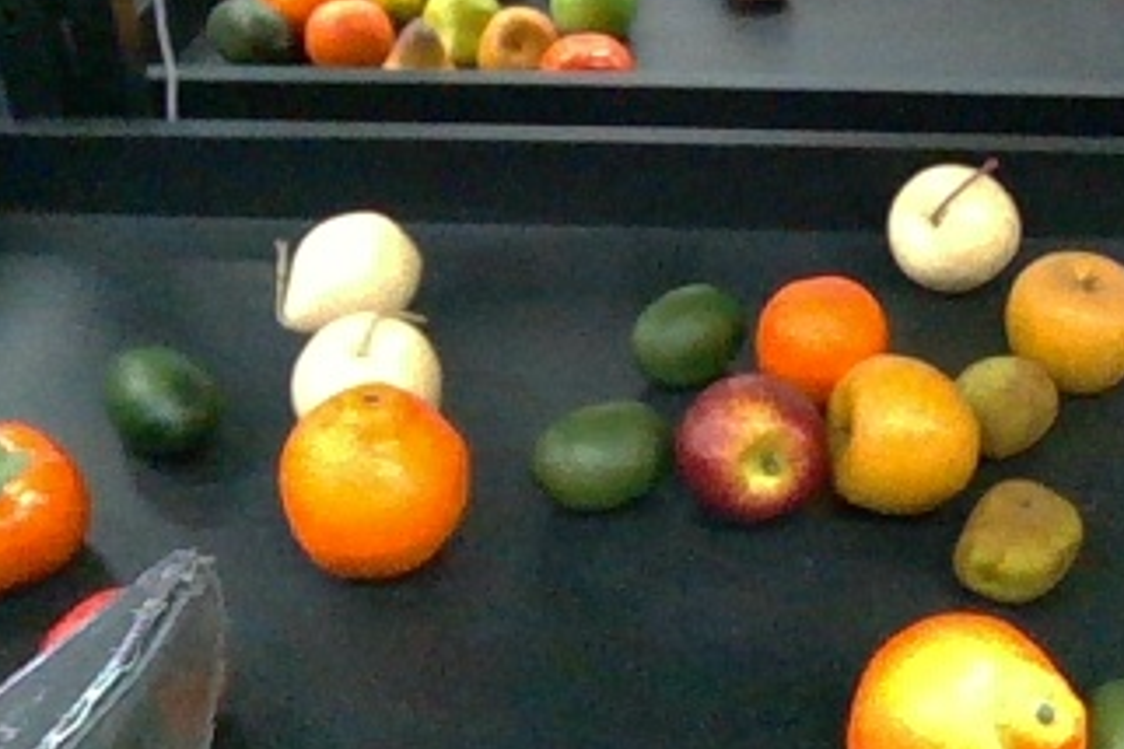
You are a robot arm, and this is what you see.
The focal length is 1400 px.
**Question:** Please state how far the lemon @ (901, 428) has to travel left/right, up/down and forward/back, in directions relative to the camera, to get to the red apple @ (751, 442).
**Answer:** Left 8.0 cm; down 0.7 cm; back 0.1 cm

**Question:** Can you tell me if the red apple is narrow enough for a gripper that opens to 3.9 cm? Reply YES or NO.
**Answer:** NO

